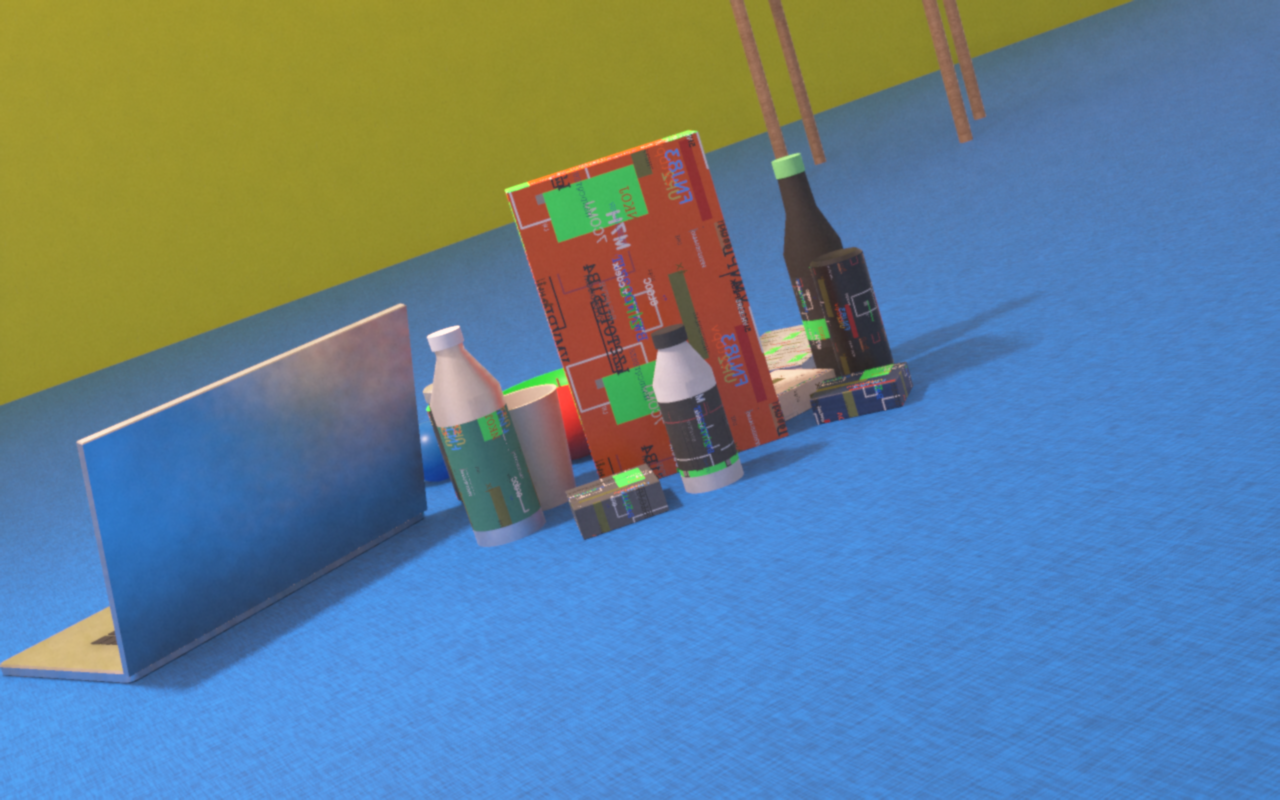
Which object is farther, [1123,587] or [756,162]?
[756,162]

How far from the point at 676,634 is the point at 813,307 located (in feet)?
1.972

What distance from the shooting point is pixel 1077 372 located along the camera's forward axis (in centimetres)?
140.0

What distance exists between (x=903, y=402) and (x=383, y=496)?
1.658 feet

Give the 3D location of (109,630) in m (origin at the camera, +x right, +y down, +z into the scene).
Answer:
(-0.501, 0.217, 1.521)

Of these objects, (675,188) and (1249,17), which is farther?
(1249,17)

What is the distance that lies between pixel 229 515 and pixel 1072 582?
763 millimetres

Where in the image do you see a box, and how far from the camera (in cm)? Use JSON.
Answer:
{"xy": [636, 281], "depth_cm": 145.0}

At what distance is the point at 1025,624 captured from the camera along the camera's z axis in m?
0.927

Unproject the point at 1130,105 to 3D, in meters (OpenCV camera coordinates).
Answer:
(0.930, -0.558, 3.056)

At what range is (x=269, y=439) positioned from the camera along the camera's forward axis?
142.8cm

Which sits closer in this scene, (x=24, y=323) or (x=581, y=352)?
(x=581, y=352)

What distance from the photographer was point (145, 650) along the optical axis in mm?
1372

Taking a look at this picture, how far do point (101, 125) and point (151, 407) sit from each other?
4.767ft

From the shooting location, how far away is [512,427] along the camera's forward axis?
4.719ft

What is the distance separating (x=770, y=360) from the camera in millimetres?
1768

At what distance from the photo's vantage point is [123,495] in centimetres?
131.6

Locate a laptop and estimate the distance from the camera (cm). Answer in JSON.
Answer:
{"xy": [242, 498], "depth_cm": 141.8}

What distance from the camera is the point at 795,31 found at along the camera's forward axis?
5.339 metres
